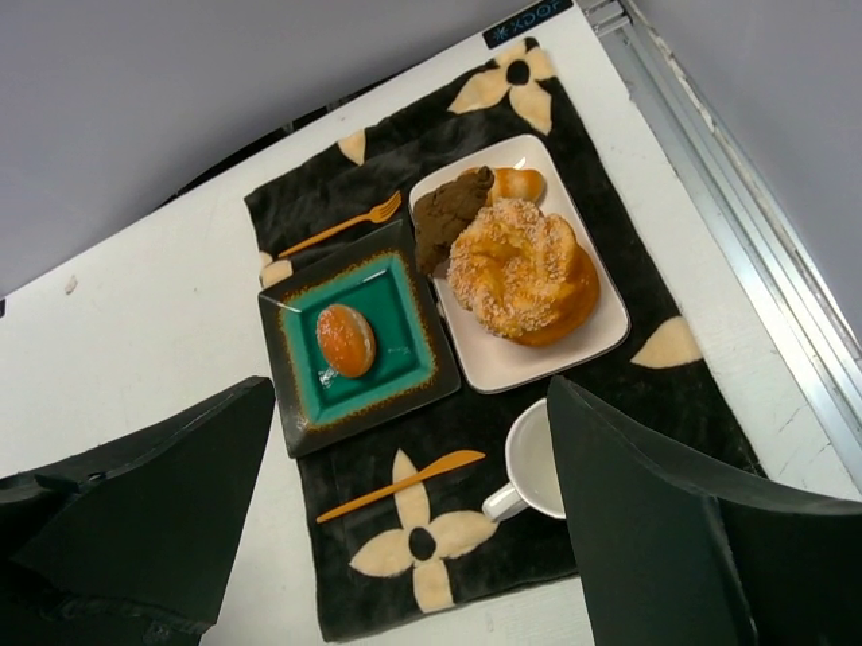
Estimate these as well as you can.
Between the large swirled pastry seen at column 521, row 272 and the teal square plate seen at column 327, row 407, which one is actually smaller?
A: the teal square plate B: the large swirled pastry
B
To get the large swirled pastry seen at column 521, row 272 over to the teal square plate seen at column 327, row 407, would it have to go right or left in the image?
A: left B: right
A
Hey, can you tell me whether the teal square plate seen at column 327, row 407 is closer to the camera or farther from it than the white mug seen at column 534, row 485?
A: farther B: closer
A
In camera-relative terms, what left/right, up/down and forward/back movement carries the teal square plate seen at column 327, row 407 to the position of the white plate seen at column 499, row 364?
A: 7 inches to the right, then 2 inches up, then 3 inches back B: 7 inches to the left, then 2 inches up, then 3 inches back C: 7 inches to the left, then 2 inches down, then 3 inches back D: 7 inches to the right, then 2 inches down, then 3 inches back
A
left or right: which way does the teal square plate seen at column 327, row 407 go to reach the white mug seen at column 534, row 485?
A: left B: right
B
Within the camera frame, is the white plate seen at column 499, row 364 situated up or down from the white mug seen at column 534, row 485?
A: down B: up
B
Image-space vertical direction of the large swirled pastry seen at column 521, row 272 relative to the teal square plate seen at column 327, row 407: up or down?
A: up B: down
A
